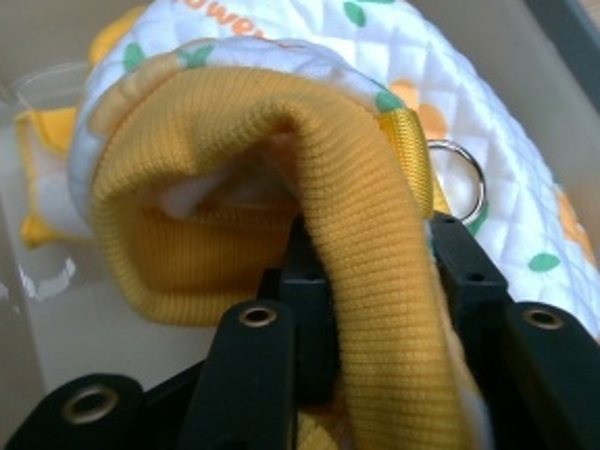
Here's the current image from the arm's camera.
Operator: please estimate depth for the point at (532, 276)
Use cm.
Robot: 10.2
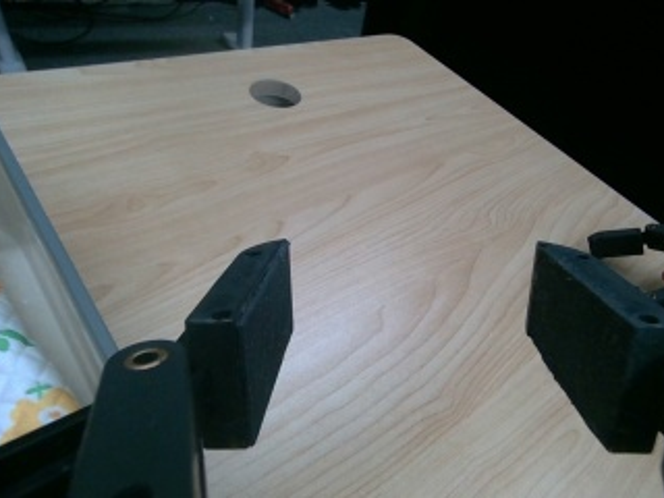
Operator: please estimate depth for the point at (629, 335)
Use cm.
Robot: 6.6
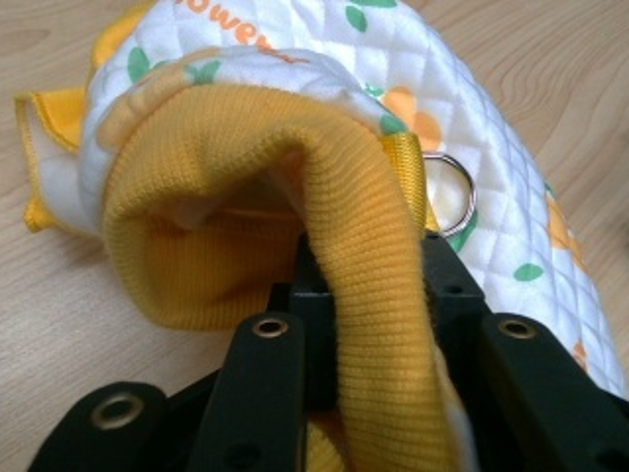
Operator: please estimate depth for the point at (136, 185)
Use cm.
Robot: 8.1
